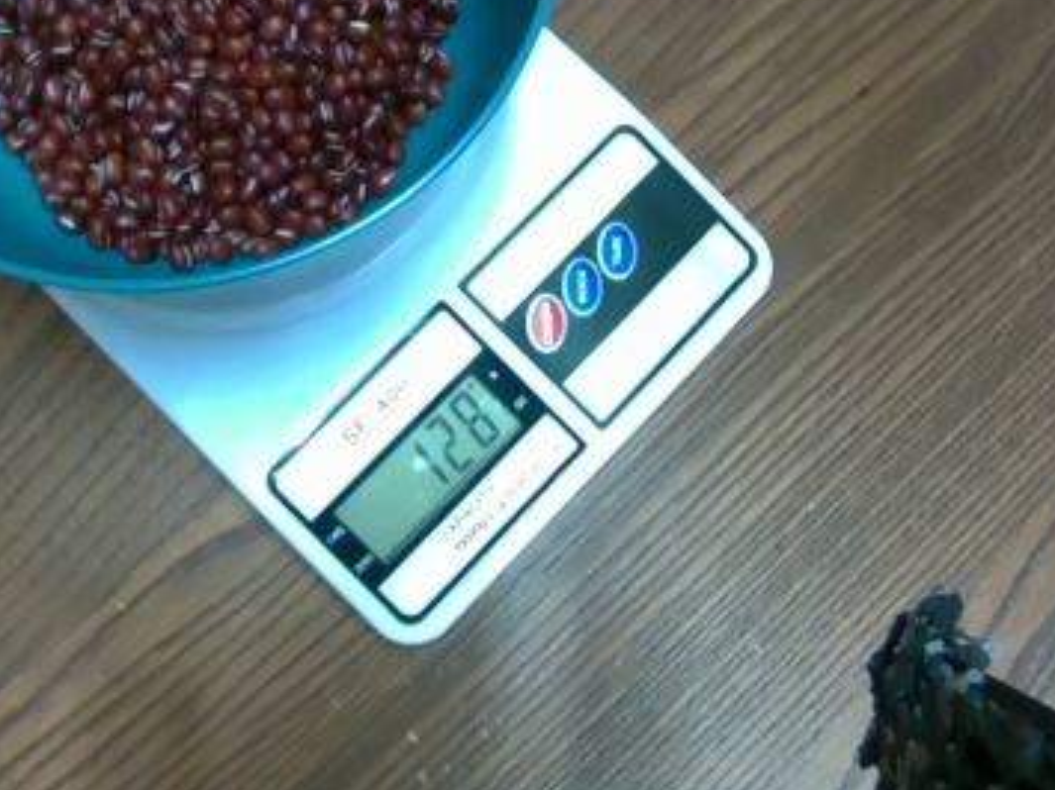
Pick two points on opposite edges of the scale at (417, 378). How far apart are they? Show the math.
Actual size ≈ 15.3 cm
Opposite edges: (228, 481), (617, 92)
Apparent size = √((617 − 228)² + (481 − 92)²) = 550 px
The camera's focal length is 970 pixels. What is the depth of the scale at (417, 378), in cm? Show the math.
Distance from the camera = focal length × actual size ÷ apparent size = 970 × 15.3 ÷ 550 = 27.0 cm
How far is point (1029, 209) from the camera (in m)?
0.293
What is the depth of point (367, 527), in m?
0.255
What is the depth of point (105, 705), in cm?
26.3
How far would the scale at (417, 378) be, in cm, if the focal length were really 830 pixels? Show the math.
Distance from the camera = focal length × actual size ÷ apparent size = 830 × 15.3 ÷ 550 = 23.1 cm
